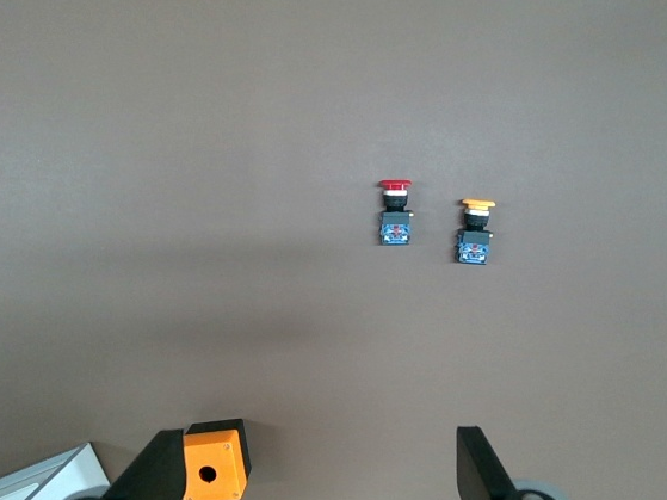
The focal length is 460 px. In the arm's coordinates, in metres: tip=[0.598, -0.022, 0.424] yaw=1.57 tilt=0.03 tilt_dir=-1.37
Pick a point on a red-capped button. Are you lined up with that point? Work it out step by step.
Red-capped button: pixel (396, 213)
Spot straight below the gripper: (348, 273)
Error right in the image ≈ 0.059 m
Error up in the image ≈ 0.076 m
Image right, in the arm's axes = (cos(yaw), sin(yaw)) = (cos(1.57), sin(1.57)) = (0.001, 1.000)
Image up, in the arm's axes = (-sin(yaw), cos(yaw)) = (-1.000, 0.001)
Move = error right × image right + error up × image up = 0.059 × (0.001, 1.000) + 0.076 × (-1.000, 0.001) = (-0.076, 0.059) m
New position = tip + move = (0.598, -0.022) + (-0.076, 0.059) = (0.522, 0.037) m
Length of the move = √((-0.076)² + 0.059²) = 0.096 m
Lined up (within 0.02 m)? 0.096 ≥ 0.02, so no
